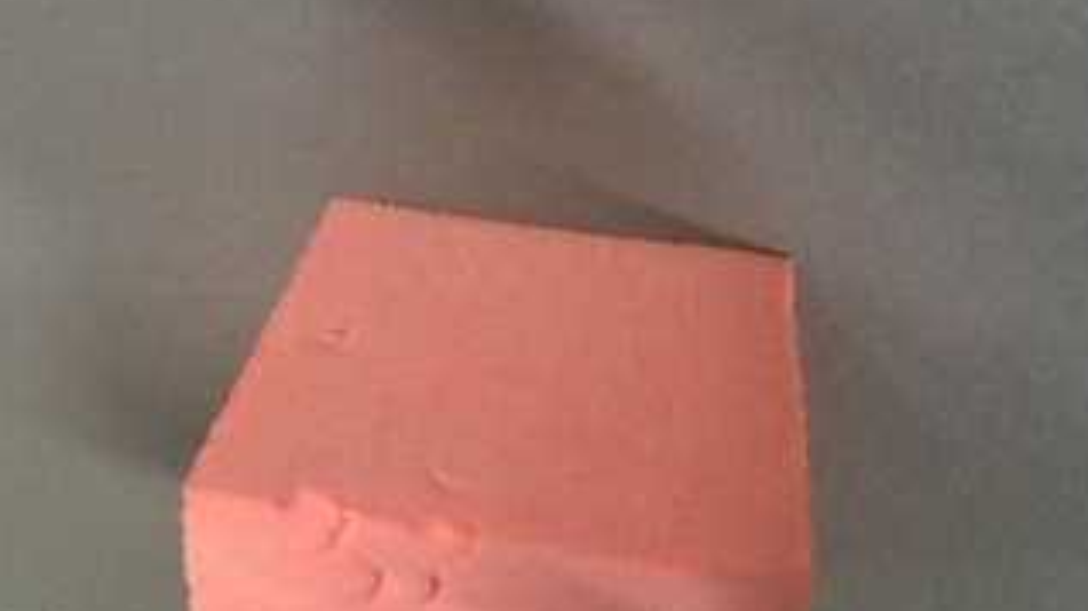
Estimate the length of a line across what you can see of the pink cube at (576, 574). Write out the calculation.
Actual span ≈ 6.2 cm
Endpoints: (185, 524), (809, 604)
Span in the image = √((809 − 185)² + (604 − 524)²) = 629 px
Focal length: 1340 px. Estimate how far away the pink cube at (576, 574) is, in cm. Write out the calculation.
Depth = focal length × actual span / span in the image = 1340 × 6.2 / 629 = 13.2 cm
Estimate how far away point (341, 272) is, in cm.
16.6
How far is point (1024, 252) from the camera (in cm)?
17.3
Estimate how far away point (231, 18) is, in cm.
16.9
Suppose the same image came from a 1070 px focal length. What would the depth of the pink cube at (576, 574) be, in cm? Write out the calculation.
Depth = focal length × actual span / span in the image = 1070 × 6.2 / 629 = 10.5 cm
